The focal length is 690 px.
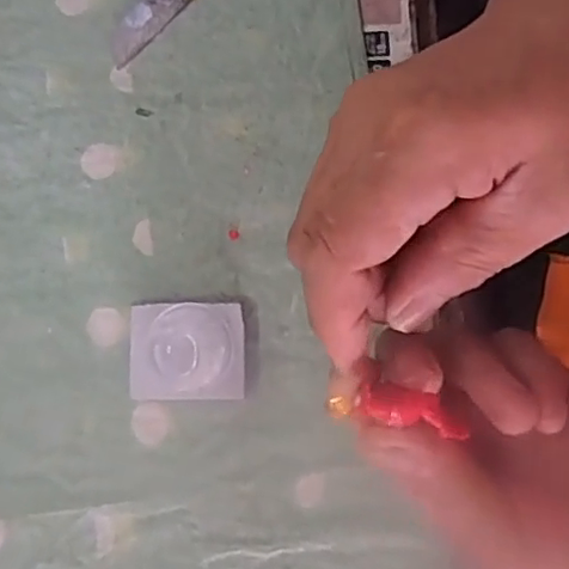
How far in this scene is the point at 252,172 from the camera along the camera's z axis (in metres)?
0.32

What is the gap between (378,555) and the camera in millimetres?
316

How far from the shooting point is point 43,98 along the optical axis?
1.058 ft

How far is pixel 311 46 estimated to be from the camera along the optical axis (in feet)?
1.05

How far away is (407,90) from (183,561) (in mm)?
226

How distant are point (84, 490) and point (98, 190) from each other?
0.13m

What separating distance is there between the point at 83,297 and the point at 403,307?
0.16m

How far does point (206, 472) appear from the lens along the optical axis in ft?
1.04

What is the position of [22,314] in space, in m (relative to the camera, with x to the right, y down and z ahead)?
(-0.121, 0.012, 0.320)

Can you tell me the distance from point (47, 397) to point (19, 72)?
155 millimetres

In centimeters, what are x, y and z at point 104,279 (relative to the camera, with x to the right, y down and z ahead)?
(-8.4, -0.5, 32.0)

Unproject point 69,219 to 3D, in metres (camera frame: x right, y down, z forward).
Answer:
(-0.101, -0.032, 0.320)

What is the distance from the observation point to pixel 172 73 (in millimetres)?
322

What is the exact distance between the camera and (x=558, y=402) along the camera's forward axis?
0.823ft

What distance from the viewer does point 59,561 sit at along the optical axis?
31.7 cm

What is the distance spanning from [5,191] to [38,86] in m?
0.05

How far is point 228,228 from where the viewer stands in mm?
321
